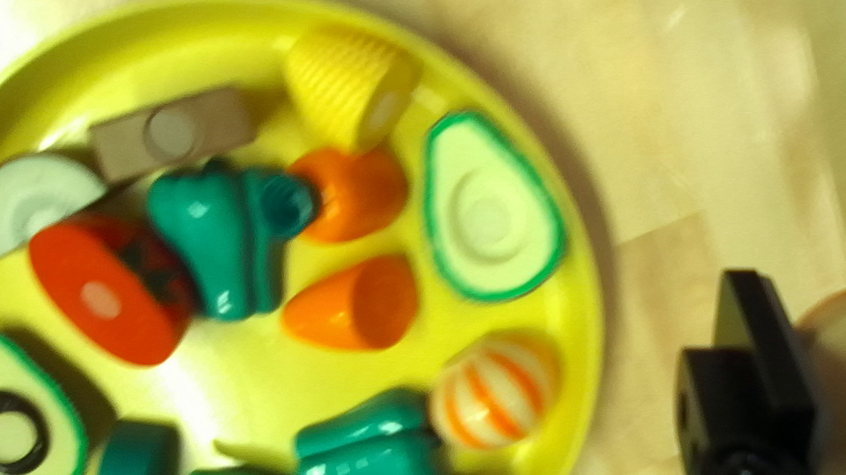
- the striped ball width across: 48 mm
